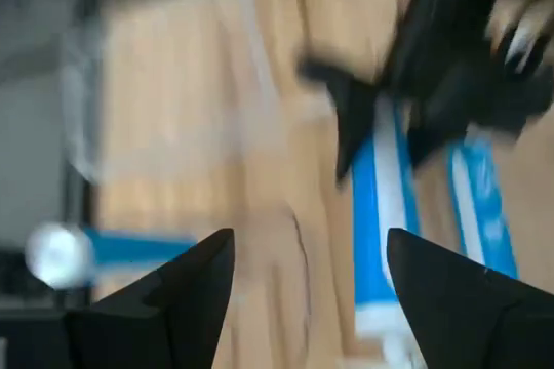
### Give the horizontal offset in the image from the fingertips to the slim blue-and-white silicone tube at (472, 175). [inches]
right 7.7 in

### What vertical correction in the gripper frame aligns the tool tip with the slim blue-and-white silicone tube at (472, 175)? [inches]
down 2.2 in

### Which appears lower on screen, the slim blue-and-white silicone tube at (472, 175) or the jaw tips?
the jaw tips

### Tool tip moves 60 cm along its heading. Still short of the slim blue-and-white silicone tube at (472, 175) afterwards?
no

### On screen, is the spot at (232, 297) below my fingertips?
yes

